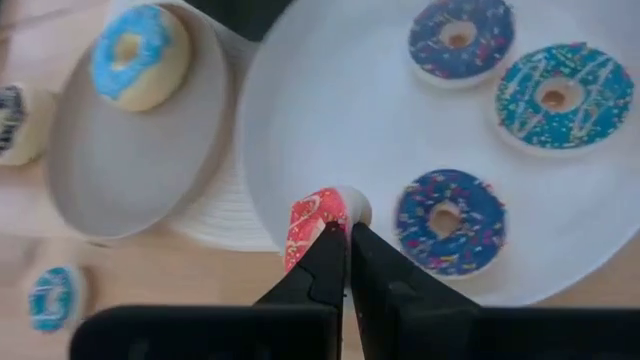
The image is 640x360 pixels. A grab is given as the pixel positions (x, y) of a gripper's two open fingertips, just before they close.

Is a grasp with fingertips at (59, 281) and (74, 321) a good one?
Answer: No

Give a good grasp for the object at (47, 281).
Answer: [[69, 343], [72, 250]]

